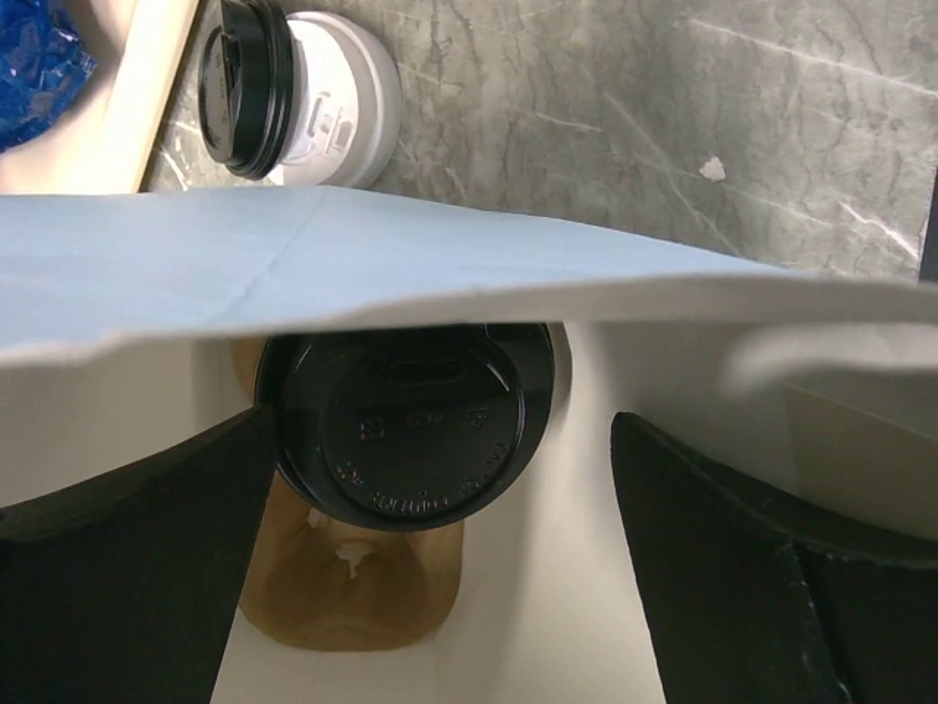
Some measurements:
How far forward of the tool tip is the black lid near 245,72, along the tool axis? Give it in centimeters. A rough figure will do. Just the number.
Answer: 18
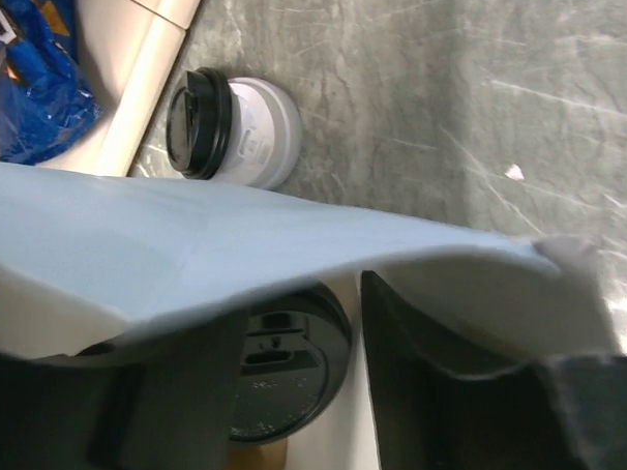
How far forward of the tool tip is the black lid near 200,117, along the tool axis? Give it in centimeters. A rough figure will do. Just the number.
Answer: 16
